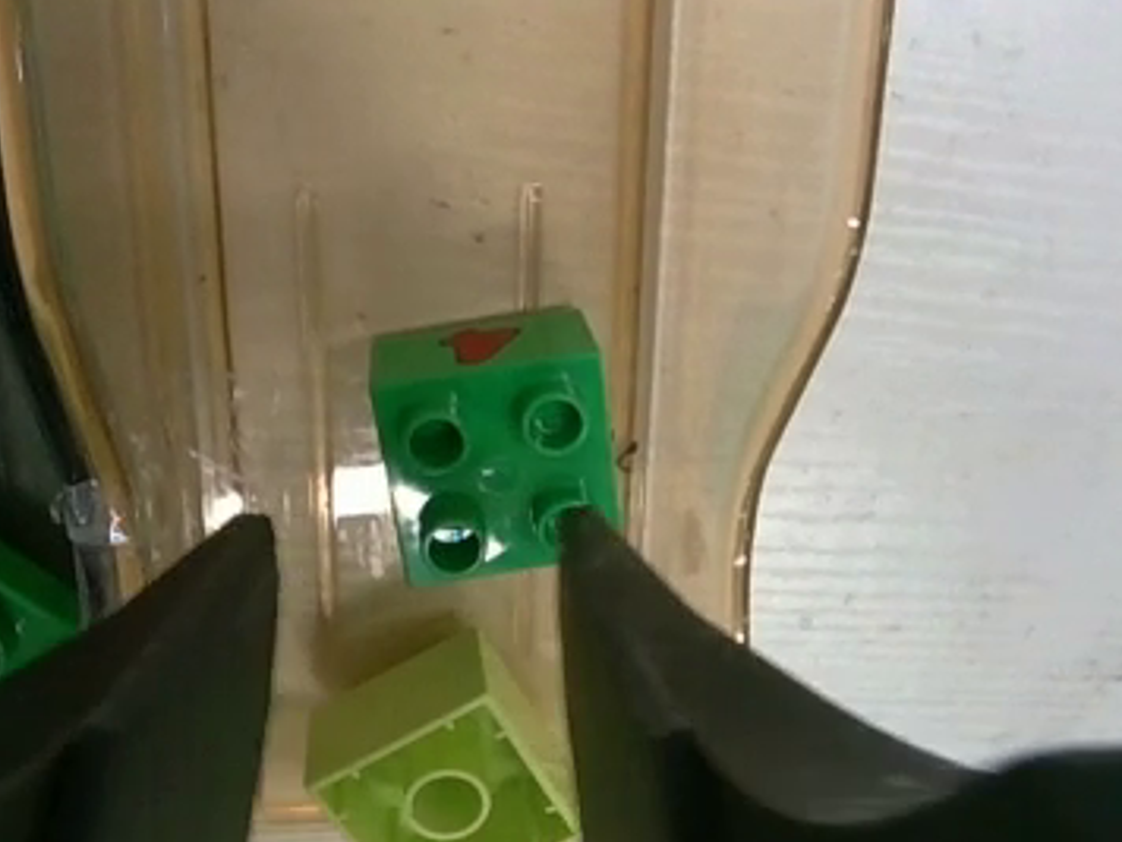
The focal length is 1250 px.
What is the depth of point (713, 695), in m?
0.088
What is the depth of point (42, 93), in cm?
16.8
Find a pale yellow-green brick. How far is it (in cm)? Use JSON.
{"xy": [445, 767], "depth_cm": 18.8}
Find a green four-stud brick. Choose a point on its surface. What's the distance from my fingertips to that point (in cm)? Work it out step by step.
Where the fingertips would meet: at (416, 536), depth: about 14.9 cm
Green four-stud brick: at (493, 439), depth: about 16.8 cm
Forward = object depth - fingertip depth = 16.8 - 14.9 = 1.9 cm
Right of the fingertips: about 1.0 cm
Down from the fingertips: about -1.0 cm
Total distance = sqrt(forward^2 + right^2 + down^2) = sqrt(1.9^2 + 1.0^2 + (-1.0)^2) = 2.4 cm
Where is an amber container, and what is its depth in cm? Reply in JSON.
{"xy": [786, 241], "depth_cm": 18.8}
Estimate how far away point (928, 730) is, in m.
0.222
